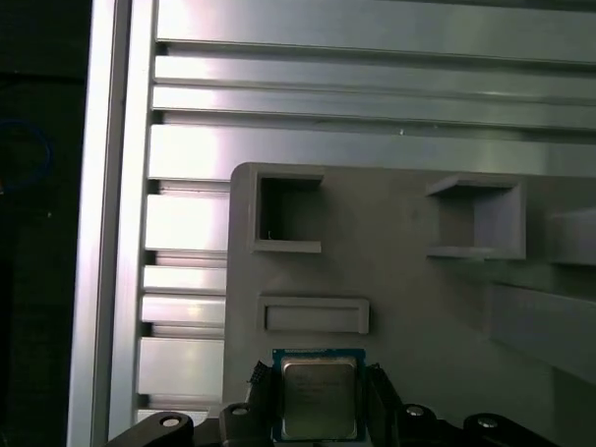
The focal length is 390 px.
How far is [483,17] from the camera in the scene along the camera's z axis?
0.228 metres

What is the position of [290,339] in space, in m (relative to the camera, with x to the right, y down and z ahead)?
(-0.004, 0.062, 0.207)

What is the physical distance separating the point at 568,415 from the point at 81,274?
11.09 inches

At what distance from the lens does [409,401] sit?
0.210m

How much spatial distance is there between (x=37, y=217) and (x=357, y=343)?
113.5 cm

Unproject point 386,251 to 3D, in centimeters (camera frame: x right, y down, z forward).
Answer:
(4.8, 1.5, 21.3)

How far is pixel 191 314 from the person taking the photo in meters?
0.215

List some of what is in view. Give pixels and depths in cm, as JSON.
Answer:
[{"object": "cpu", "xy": [318, 398], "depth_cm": 14.4}]

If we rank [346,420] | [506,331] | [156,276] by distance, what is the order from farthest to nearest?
1. [156,276]
2. [506,331]
3. [346,420]

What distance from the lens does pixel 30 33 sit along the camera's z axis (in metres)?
1.072

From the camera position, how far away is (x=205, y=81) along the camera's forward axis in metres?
0.223

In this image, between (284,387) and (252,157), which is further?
(252,157)

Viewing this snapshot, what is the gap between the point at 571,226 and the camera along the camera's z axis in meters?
0.200

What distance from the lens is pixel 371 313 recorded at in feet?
0.692

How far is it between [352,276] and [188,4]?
18.2 centimetres

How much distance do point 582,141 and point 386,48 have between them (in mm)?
129

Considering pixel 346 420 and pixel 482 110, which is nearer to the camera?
pixel 346 420

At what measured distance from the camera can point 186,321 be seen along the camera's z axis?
0.215 meters
